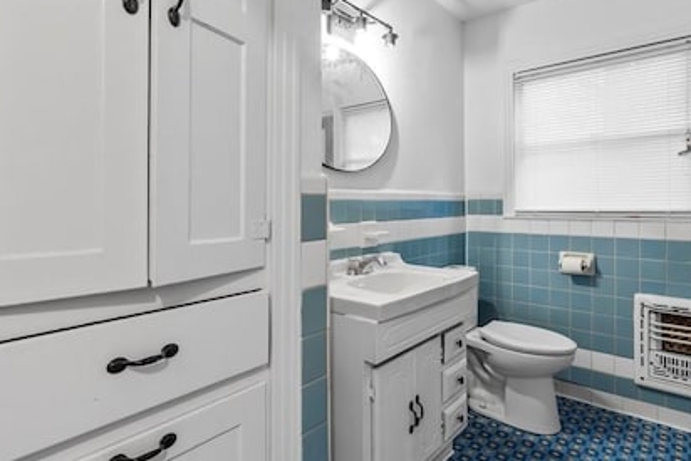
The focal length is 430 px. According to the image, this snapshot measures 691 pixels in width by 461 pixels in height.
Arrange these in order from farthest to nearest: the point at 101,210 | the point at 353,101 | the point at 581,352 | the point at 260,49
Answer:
the point at 581,352 > the point at 353,101 > the point at 260,49 > the point at 101,210

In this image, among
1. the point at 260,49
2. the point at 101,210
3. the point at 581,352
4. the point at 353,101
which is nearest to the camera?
the point at 101,210

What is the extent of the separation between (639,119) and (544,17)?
83cm

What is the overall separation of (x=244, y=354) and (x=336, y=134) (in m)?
1.29

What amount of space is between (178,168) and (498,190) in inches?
95.2

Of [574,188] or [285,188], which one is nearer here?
[285,188]

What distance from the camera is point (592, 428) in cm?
228

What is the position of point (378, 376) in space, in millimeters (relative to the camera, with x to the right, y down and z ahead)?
(106, 479, 1472)

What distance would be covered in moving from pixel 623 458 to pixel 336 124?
1.98m

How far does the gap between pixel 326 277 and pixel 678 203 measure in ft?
6.92

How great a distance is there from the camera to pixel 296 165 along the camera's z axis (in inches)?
40.0

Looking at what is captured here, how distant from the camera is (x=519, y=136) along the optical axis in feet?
8.98

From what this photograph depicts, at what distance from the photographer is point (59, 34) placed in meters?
0.61

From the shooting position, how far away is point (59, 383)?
66cm

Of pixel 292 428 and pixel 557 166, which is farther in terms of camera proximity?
pixel 557 166

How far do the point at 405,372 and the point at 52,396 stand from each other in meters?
1.17

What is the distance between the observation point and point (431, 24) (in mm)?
2577

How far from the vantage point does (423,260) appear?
2.51m

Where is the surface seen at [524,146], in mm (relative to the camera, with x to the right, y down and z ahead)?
(1129, -543, 2722)

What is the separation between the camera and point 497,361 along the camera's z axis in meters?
2.20

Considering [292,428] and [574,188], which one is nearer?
[292,428]

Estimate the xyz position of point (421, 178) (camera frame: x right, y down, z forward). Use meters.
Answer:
(0.45, -0.32, 2.53)

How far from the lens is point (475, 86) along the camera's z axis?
2855 mm
